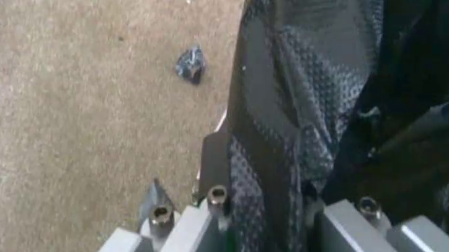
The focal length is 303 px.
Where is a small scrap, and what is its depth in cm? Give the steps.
Position in the image: (191, 64)
Edge pixels: (180, 56), (205, 69)
Apparent span = √((205 - 180)² + (69 - 56)²) = 28 px
Actual span ≈ 3.9 cm
Distance from the camera = focal length × actual span / apparent span = 303 × 3.9 / 28 = 42.2 cm
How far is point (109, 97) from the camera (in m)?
0.39
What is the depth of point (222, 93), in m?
0.45
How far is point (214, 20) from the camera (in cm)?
48.0
